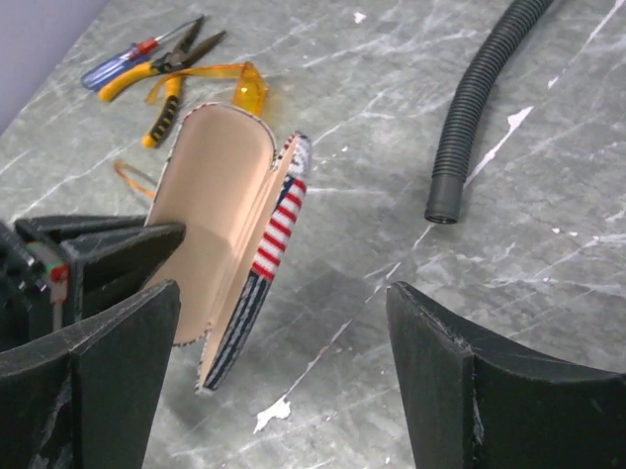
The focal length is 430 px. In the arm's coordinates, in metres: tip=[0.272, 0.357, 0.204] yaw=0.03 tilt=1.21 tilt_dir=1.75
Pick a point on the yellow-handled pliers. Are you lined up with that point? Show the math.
Yellow-handled pliers: at (165, 121)
Where the gripper would land, going straight down: (389, 335)
Gap right in the picture ≈ -0.214 m
Gap up in the picture ≈ 0.220 m
Picture right, in the arm's axes = (cos(yaw), sin(yaw)) = (cos(0.03), sin(0.03)) = (1.000, 0.030)
Picture up, in the arm's axes = (-sin(yaw), cos(yaw)) = (-0.030, 1.000)
Move = gap right * picture right + gap up * picture up = -0.214 * (1.000, 0.030) + 0.220 * (-0.030, 1.000) = (-0.221, 0.214) m
New position = tip + move = (0.272, 0.357) + (-0.221, 0.214) = (0.051, 0.571) m
Length of the move = sqrt((-0.221)^2 + 0.214^2) = 0.308 m
Lined up (within 0.02 m)? 0.308 >= 0.02, so no
